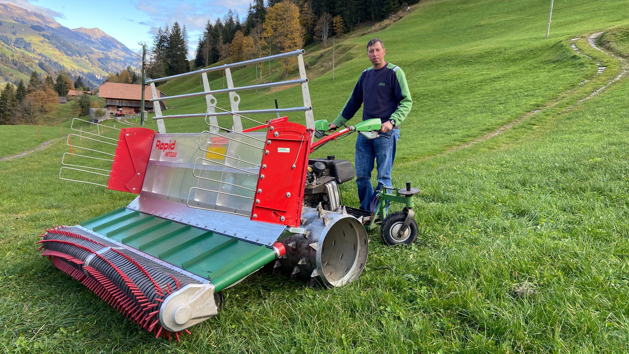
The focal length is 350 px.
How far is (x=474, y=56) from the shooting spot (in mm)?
31625

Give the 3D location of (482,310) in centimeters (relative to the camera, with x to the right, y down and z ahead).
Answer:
(122, 97, 257)

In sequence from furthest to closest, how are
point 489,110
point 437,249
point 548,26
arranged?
point 548,26 > point 489,110 > point 437,249

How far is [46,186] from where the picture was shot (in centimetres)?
881

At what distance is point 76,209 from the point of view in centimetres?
650

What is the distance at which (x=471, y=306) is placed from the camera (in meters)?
2.62

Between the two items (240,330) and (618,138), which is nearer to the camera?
(240,330)

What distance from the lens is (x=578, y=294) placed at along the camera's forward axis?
2592 mm

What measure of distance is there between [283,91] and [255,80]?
62.5 ft

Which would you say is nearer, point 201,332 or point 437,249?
point 201,332

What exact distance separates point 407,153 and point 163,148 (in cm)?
981

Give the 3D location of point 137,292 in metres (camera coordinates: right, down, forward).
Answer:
(-1.26, 0.81, 2.50)

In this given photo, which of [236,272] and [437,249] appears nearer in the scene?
[236,272]

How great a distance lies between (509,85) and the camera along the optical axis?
72.8ft

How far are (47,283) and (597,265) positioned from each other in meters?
5.07

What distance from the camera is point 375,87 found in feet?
15.6

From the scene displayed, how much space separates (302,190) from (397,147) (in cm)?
1193

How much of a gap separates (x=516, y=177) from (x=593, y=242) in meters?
2.98

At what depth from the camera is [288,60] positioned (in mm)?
48625

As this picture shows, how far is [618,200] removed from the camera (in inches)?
178

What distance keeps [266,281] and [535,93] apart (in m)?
21.1

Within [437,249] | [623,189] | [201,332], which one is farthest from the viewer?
[623,189]

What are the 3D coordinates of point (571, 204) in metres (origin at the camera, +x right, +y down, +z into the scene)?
(3.32, 0.36, 4.57)
